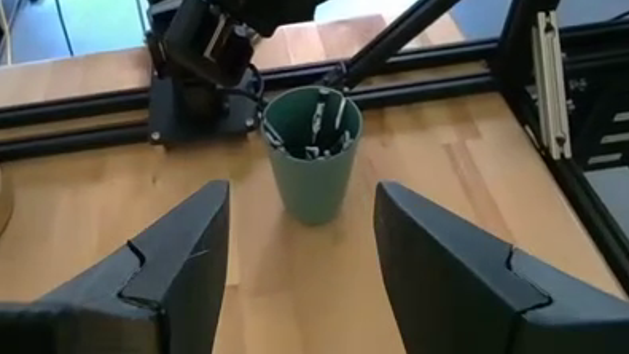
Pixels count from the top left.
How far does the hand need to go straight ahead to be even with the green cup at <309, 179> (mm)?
299 mm
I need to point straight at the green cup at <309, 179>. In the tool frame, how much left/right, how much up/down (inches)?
1.5 in to the right, 5.8 in down
